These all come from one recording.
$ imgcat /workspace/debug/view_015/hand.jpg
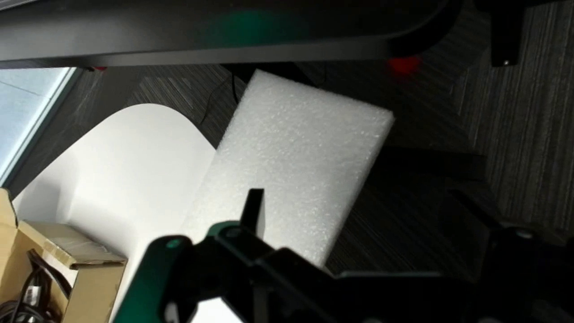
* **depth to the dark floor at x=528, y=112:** 841 millimeters
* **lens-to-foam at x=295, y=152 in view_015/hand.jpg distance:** 218 millimeters
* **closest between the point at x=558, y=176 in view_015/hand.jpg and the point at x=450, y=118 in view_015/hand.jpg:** the point at x=558, y=176 in view_015/hand.jpg
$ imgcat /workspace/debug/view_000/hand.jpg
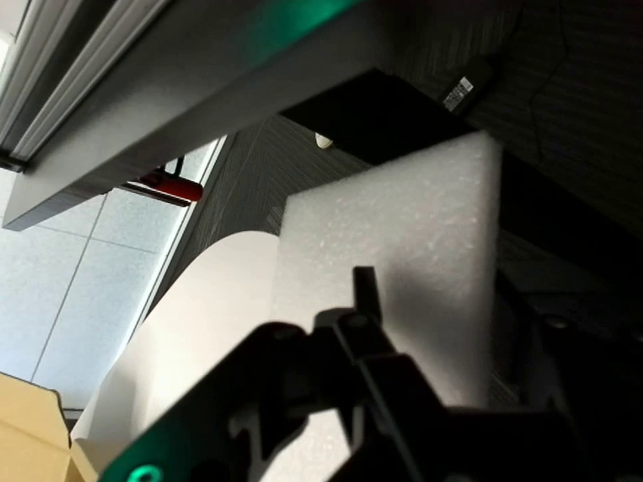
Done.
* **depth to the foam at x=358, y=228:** 180 millimeters
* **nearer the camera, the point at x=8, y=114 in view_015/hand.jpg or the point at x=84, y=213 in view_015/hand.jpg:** the point at x=84, y=213 in view_015/hand.jpg
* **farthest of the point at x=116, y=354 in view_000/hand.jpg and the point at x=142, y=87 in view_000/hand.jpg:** the point at x=116, y=354 in view_000/hand.jpg
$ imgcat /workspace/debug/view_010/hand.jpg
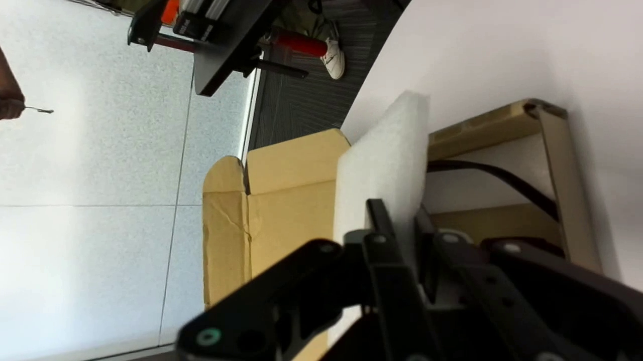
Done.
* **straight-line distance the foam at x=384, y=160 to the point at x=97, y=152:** 2296 millimeters
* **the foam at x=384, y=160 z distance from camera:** 174 millimeters
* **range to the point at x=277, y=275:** 106 millimeters
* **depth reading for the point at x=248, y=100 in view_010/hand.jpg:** 2439 millimeters
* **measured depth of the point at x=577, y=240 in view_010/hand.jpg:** 179 millimeters
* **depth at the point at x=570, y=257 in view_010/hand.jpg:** 169 millimeters
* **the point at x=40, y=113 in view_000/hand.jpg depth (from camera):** 318 millimeters
